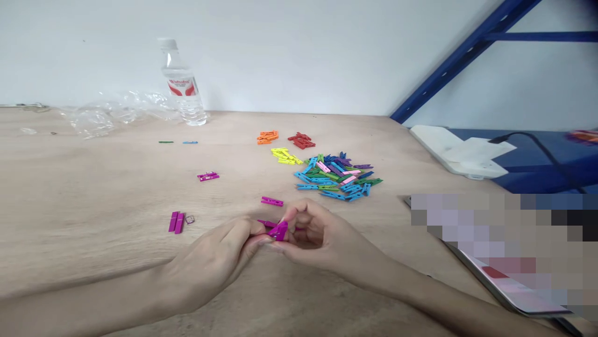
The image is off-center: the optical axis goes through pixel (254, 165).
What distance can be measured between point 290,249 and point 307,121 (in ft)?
1.48

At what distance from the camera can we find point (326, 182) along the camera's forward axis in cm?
27.3

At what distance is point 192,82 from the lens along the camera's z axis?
328 mm

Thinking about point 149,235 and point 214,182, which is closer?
point 149,235

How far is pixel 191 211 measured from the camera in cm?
23.4

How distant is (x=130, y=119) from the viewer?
40.3 cm

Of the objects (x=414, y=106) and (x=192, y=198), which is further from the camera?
(x=414, y=106)

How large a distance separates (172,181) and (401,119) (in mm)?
753

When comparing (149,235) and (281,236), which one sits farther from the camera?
(149,235)

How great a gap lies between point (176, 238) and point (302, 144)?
34.1 cm

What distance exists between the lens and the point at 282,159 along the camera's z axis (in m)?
0.32

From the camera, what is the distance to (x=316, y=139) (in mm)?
386

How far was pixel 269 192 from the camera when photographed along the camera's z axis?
10.32 inches

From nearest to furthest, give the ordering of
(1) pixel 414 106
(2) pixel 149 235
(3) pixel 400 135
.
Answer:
(2) pixel 149 235 → (3) pixel 400 135 → (1) pixel 414 106

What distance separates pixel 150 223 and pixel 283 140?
13.43 inches

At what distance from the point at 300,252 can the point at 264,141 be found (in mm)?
300

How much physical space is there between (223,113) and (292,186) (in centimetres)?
40.3

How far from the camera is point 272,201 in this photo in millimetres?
242

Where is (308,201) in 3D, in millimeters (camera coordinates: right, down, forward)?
(62, 55, 170)

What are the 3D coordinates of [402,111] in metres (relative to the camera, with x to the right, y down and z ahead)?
(0.494, -0.236, 0.496)

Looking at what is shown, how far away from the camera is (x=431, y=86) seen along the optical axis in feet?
1.36

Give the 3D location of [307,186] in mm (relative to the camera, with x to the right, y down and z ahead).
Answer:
(95, 50, 265)

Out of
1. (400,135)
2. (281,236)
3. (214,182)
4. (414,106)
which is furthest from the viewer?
(414,106)
